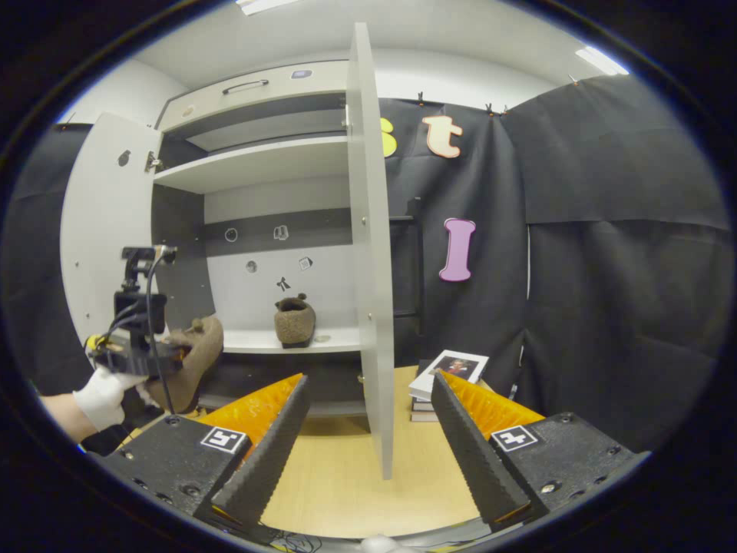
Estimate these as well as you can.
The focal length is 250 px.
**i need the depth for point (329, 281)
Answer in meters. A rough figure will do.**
Around 0.77 m.

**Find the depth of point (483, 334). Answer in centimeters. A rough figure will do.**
105 cm.

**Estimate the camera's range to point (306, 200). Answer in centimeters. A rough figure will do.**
Estimated at 72 cm.

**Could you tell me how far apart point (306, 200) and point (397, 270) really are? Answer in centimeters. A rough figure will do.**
About 49 cm.

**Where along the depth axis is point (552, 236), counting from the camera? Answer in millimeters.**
About 848 mm from the camera.

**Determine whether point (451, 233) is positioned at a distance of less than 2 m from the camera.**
yes

